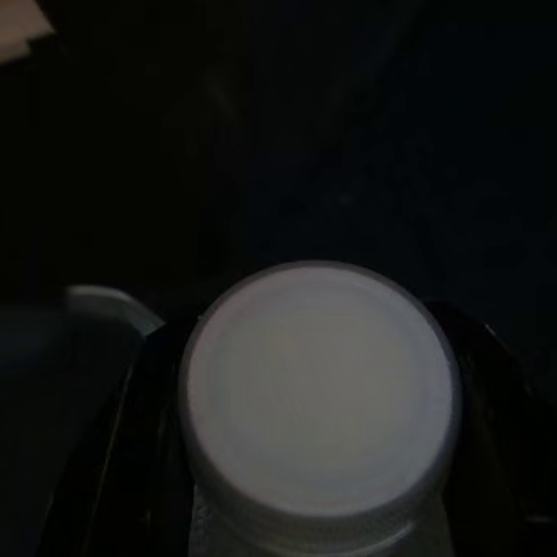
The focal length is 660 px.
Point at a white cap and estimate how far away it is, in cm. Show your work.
Pixel: (320, 380)
Endpoints: (183, 416), (458, 416)
Size in the image = 458 - 183 = 275 px
Actual size ≈ 3.0 cm
Depth = focal length * actual size / size in the image = 660 * 3.0 / 275 = 7.2 cm
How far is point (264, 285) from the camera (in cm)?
8.2
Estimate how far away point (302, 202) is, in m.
0.650
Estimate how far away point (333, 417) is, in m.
0.072
